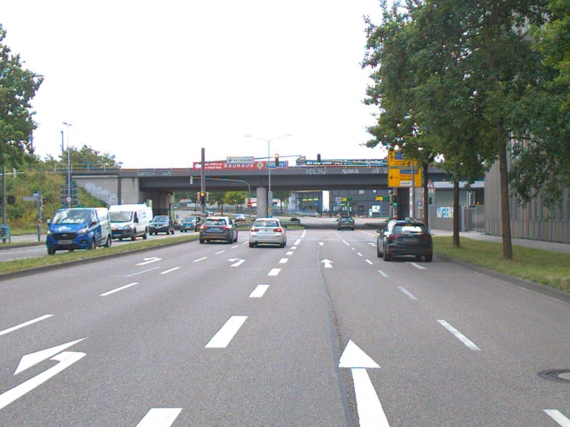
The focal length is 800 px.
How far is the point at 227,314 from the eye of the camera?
41.8 ft

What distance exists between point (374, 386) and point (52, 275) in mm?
14859

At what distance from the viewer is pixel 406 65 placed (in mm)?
26370

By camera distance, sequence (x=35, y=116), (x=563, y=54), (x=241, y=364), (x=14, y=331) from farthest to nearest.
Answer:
(x=35, y=116) > (x=563, y=54) > (x=14, y=331) > (x=241, y=364)

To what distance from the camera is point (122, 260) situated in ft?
90.3

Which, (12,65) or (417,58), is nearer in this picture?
(417,58)

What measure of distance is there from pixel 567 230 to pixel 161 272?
26.3 metres

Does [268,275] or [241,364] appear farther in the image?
[268,275]

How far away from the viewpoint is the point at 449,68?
24033mm

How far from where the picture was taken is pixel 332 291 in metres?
16.8

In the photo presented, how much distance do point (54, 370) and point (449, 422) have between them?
13.4ft

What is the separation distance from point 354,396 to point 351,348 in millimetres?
2589

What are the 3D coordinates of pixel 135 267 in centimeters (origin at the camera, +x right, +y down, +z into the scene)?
(-440, 153, 2405)

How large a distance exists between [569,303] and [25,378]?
10432mm

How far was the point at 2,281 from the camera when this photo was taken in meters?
18.5

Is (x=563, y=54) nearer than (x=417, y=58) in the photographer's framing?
Yes

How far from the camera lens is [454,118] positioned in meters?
23.7

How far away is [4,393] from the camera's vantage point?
709 centimetres

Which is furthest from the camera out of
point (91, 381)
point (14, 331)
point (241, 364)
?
point (14, 331)

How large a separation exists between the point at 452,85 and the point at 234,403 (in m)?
18.9

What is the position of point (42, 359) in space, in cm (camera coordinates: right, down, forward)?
(-258, 149, 876)

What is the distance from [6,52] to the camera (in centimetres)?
4579

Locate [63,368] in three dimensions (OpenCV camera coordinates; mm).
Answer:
(-2211, 1488, 8207)
